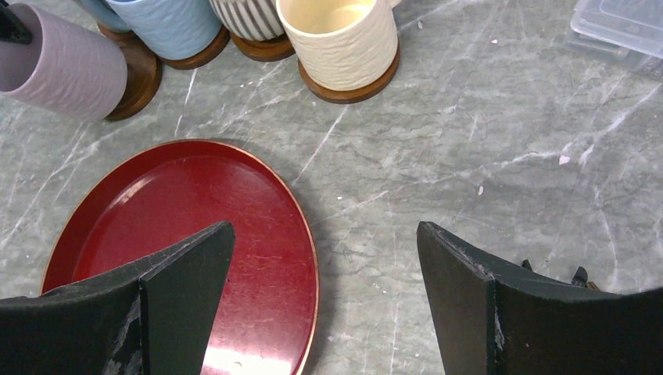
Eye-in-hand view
Pixel 241,249 sits 13.3 in from the camera.
Measured in 3D, the distance from pixel 202,76 to pixel 637,23 is 16.8 in.
The direct distance between pixel 123,140 and pixel 241,249 works out to 8.5 in.
